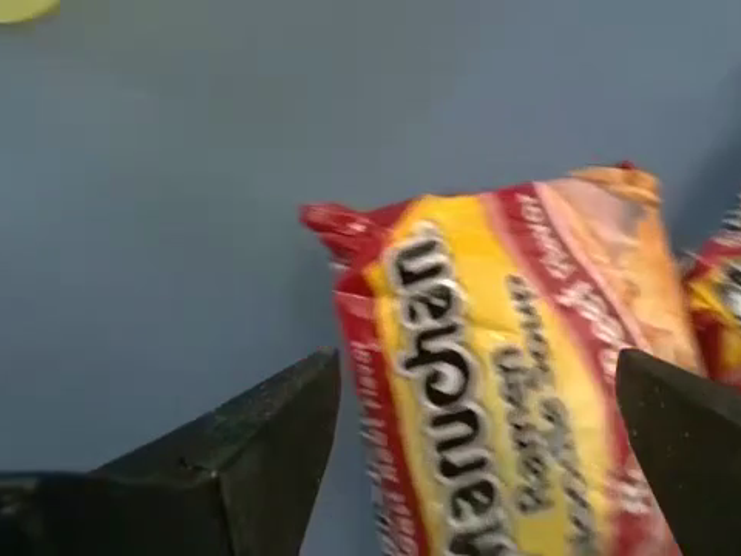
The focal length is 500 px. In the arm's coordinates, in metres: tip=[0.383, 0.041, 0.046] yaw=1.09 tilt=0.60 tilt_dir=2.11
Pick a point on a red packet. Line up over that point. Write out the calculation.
Red packet: pixel (508, 371)
Spot straight below the gripper: (477, 369)
Gap right in the picture ~ 0.008 m
Gap up in the picture ~ 0.000 m
Picture right, in the arm's axes = (cos(yaw), sin(yaw)) = (cos(1.09), sin(1.09)) = (0.462, 0.887)
Picture up, in the arm's axes = (-sin(yaw), cos(yaw)) = (-0.887, 0.462)
Move = gap right * picture right + gap up * picture up = 0.008 * (0.462, 0.887) + 0.000 * (-0.887, 0.462) = (0.004, 0.007) m
Goal = tip + move = (0.383, 0.041) + (0.004, 0.007) = (0.387, 0.048) m
Length of the move = sqrt(0.004**2 + 0.007**2) = 0.008 m
Lined up before moving (within 0.02 m)? 0.008 < 0.02, so yes
